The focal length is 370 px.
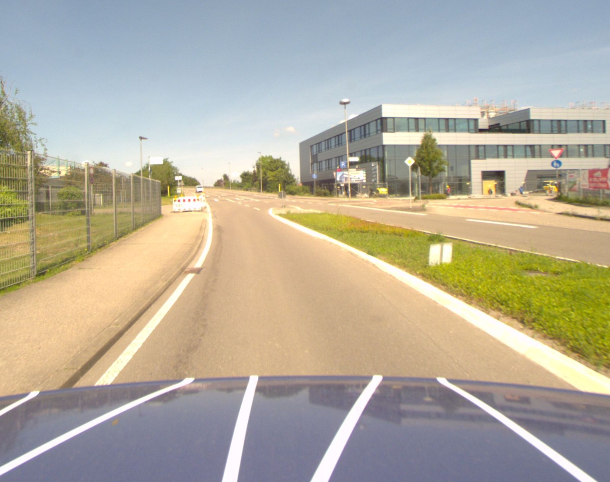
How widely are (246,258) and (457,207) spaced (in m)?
19.4

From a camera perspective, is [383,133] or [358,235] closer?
[358,235]

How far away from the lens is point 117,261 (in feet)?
26.0

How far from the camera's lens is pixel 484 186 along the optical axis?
6565 cm

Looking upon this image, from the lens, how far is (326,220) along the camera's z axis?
16718 millimetres

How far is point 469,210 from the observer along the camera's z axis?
22.5 m

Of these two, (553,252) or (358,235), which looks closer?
(553,252)

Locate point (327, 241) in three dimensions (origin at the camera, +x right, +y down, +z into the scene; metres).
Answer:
(0.60, -0.03, 11.48)

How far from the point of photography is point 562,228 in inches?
540

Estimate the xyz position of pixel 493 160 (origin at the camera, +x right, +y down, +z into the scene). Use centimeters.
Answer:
(3058, -1366, 6432)

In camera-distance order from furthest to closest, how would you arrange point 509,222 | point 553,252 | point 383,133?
point 383,133 → point 509,222 → point 553,252

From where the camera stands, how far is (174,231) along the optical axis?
13607 millimetres

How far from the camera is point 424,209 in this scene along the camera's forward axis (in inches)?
901

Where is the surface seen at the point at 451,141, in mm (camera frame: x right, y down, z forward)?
(23082, -16217, 61542)

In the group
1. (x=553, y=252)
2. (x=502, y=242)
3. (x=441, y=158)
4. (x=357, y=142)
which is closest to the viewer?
(x=553, y=252)

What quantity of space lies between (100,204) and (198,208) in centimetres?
1943

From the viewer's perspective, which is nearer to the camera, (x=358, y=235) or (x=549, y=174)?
(x=358, y=235)

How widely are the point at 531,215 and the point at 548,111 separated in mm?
59828

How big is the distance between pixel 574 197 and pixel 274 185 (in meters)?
50.0

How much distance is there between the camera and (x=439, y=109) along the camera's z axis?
60152mm

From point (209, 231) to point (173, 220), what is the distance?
524 centimetres

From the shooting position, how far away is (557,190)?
194 ft

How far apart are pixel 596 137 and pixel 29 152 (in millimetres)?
85165
